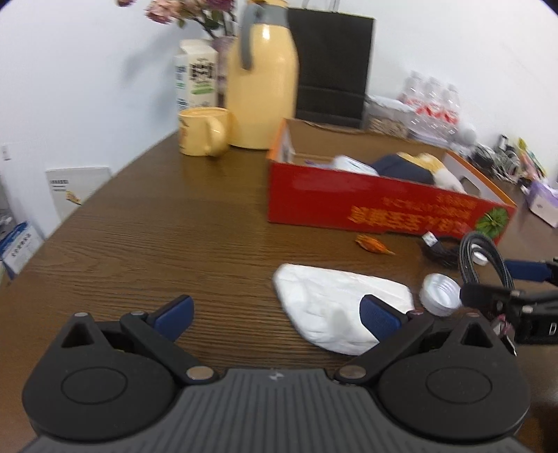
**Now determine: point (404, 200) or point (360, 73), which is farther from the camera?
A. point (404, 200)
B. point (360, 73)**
B. point (360, 73)

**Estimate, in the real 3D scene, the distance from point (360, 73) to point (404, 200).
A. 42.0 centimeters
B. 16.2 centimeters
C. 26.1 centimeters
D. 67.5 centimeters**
A. 42.0 centimeters

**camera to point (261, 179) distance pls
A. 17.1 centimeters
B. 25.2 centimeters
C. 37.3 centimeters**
C. 37.3 centimeters

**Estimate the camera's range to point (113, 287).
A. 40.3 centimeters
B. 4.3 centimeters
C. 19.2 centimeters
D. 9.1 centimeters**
C. 19.2 centimeters

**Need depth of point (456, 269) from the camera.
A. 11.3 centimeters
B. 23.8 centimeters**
B. 23.8 centimeters

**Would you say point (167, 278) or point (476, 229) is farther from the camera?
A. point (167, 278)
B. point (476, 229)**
B. point (476, 229)

